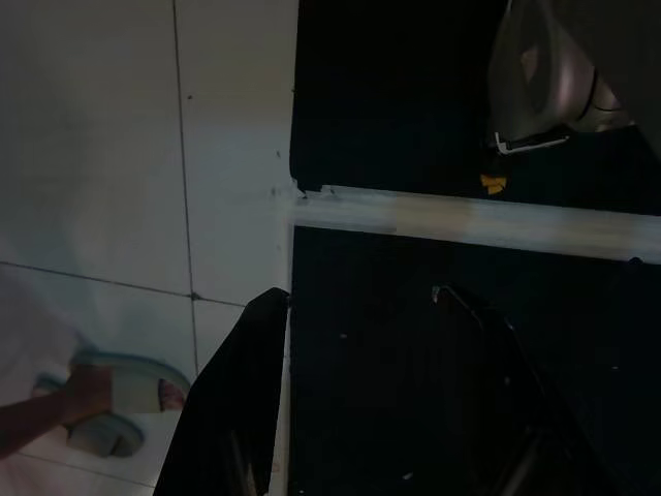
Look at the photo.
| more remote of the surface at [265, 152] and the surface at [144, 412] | the surface at [144, 412] |
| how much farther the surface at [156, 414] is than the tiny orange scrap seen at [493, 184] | 14.0 in |
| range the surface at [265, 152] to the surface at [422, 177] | 9.7 in |
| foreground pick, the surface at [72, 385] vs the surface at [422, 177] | the surface at [422, 177] |
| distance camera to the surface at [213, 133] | 26.3 in |
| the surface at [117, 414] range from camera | 38.6 in |
